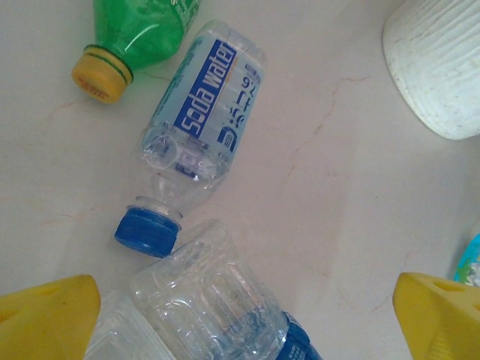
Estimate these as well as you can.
Work out how far left or right the blue cap @ (145, 232) is from the claw. Answer: left: 2.0 inches
If I want the fingers aimed exactly at the blue label @ (200, 100), how do I shift them without going forward? Answer: left: 1.0 inches, up: 1.5 inches
Where do I need to move, side to side and up and down, to be pointing at the green bottle @ (139, 33)? Answer: left: 2.5 inches, up: 3.0 inches
What's the approach distance from the fingertips to the green bottle @ (139, 33)? Answer: 5.1 inches
